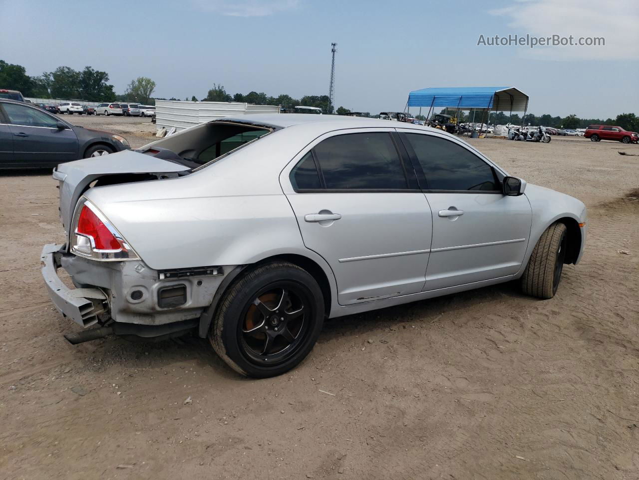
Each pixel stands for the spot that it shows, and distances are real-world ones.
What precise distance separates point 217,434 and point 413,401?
1.17 meters

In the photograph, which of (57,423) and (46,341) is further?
(46,341)

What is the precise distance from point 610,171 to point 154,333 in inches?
663

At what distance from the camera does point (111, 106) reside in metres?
50.3

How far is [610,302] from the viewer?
479 cm

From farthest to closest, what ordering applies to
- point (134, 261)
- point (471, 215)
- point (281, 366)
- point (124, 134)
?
point (124, 134) > point (471, 215) > point (281, 366) > point (134, 261)

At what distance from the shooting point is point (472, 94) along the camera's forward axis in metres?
35.7

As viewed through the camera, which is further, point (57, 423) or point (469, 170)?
point (469, 170)

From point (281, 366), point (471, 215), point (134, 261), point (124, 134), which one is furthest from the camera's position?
point (124, 134)

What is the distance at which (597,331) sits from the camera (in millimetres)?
4164

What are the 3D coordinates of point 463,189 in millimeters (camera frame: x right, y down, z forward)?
(1128, -398, 4023)

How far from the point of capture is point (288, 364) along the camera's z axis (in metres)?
3.25

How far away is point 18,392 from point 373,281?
2.26m

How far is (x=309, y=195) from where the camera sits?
3207 mm

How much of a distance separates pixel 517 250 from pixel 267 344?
2.47 metres

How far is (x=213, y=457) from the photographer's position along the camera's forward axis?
2506 mm

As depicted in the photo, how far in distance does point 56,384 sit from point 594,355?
12.0 ft

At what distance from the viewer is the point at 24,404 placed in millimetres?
2816

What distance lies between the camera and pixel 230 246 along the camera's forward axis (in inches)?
113

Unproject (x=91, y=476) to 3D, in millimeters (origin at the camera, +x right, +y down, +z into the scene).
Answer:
(-1036, 1072, 2326)

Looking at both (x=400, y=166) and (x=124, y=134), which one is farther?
(x=124, y=134)

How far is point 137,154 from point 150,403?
167cm

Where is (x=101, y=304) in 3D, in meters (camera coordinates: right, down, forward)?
(-1.21, 0.36, 2.84)
